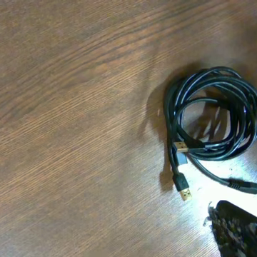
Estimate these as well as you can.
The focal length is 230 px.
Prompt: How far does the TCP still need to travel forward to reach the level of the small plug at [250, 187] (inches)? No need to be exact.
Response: 7 in

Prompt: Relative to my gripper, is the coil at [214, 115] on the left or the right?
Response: right

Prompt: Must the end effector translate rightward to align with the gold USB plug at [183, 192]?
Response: yes

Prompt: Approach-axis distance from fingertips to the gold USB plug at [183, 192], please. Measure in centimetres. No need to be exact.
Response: 15 cm

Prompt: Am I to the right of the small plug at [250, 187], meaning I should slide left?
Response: no

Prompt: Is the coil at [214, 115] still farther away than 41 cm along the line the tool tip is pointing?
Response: no

